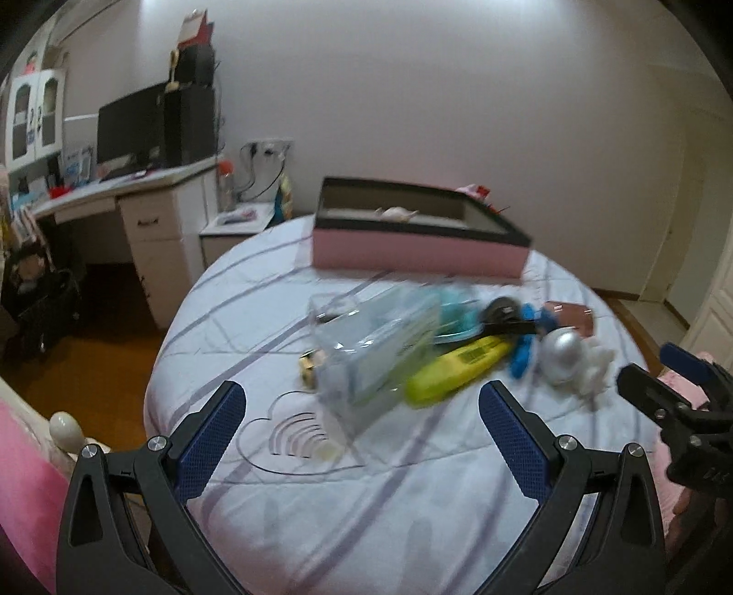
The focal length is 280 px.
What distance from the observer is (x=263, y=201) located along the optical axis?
1350 mm

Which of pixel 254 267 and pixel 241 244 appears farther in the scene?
pixel 241 244

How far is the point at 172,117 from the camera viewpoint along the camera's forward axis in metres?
0.774

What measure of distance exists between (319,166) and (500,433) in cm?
142.3

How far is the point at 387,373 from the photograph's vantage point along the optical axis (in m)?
0.152

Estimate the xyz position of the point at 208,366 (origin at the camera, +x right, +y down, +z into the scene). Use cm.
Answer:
(-10.8, 4.6, 17.7)

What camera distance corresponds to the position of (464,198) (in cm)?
49.4

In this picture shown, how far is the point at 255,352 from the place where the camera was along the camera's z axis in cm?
19.4

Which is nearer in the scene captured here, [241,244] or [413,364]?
[413,364]

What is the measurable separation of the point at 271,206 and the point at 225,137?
46.3 centimetres

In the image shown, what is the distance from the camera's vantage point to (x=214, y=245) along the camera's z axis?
1.080 m

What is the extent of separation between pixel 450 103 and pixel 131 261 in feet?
7.314

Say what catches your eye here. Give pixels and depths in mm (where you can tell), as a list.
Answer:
- yellow tube (458, 366): 182 mm
- clear plastic box (371, 348)
- round table (412, 504): 115 mm

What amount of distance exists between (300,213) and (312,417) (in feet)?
4.488

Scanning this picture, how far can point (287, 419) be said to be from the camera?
0.153 m

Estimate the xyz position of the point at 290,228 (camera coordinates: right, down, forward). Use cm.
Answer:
(-10.1, -10.7, 39.4)

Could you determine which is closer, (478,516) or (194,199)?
(478,516)

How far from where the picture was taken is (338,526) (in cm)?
10.3
